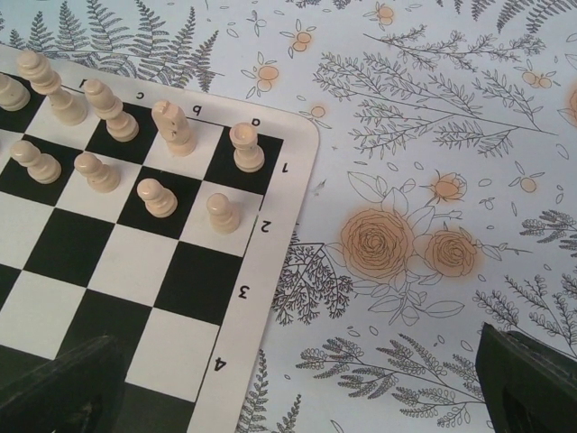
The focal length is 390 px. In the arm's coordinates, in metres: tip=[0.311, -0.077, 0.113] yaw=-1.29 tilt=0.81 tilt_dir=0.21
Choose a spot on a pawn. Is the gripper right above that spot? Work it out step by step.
Pawn: at (37, 161)
Where the gripper would land: (298, 363)
Error right in the image: about -0.141 m
Error up in the image: about 0.101 m
Image right, in the arm's axes = (cos(yaw), sin(yaw)) = (cos(-1.29), sin(-1.29)) = (0.277, -0.961)
Image up, in the arm's axes = (-sin(yaw), cos(yaw)) = (0.961, 0.277)
Move = error right * image right + error up * image up = -0.141 * (0.277, -0.961) + 0.101 * (0.961, 0.277) = (0.058, 0.163) m
Target = tip + move = (0.311, -0.077) + (0.058, 0.163) = (0.369, 0.086) m
Distance to move = sqrt(0.058^2 + 0.163^2) = 0.173 m
Lined up (within 0.02 m)? 0.173 >= 0.02, so no
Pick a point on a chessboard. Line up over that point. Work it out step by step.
Chessboard: at (53, 268)
Where the gripper would land: (298, 363)
Error right in the image: about -0.130 m
Error up in the image: about 0.047 m
Image right, in the arm's axes = (cos(yaw), sin(yaw)) = (cos(-1.29), sin(-1.29)) = (0.277, -0.961)
Image up, in the arm's axes = (-sin(yaw), cos(yaw)) = (0.961, 0.277)
Move = error right * image right + error up * image up = -0.130 * (0.277, -0.961) + 0.047 * (0.961, 0.277) = (0.009, 0.138) m
Target = tip + move = (0.311, -0.077) + (0.009, 0.138) = (0.320, 0.061) m
Distance to move = sqrt(0.009^2 + 0.138^2) = 0.138 m
Lined up before the move (within 0.02 m)? 0.138 >= 0.02, so no
